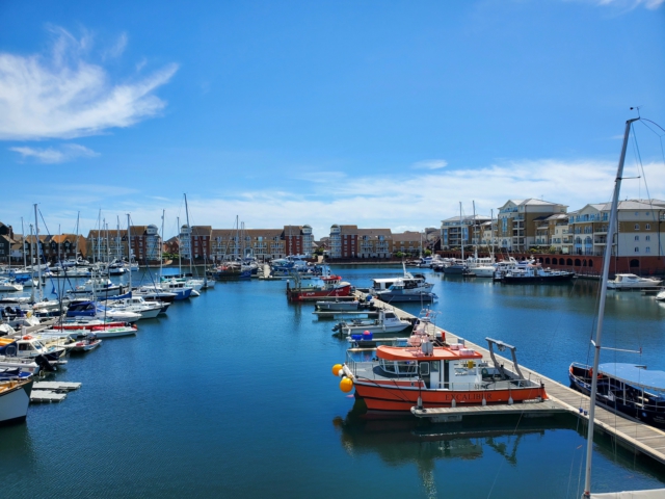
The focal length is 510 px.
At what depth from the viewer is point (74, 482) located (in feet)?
50.1

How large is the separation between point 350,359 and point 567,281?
62.3 metres

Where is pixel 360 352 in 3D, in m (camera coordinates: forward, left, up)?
(30.72, -1.66, -6.22)

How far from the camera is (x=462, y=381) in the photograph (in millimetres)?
20094

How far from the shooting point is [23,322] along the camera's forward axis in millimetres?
36188

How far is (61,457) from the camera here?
55.2 ft

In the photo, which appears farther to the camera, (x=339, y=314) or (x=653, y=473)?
(x=339, y=314)

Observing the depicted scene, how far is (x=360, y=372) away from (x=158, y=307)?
30.8 m

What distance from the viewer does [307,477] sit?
51.4ft

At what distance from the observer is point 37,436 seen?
18.4 m

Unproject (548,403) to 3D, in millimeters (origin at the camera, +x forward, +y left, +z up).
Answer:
(19188, -8101, -5797)

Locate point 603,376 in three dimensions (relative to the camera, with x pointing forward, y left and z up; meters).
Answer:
(20.55, -10.89, -5.12)

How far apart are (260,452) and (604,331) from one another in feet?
97.0

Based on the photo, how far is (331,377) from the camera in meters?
25.8

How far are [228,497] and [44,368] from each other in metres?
17.4

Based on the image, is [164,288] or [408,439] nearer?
[408,439]

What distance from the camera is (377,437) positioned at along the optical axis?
18.5 m

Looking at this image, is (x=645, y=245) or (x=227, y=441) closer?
(x=227, y=441)

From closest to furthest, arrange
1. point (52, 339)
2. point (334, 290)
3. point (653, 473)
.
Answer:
1. point (653, 473)
2. point (52, 339)
3. point (334, 290)

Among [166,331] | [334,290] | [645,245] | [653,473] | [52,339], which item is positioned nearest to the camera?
[653,473]

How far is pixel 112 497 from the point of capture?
1441cm

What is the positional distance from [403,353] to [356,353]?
10.3 m

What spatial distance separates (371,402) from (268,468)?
5466mm
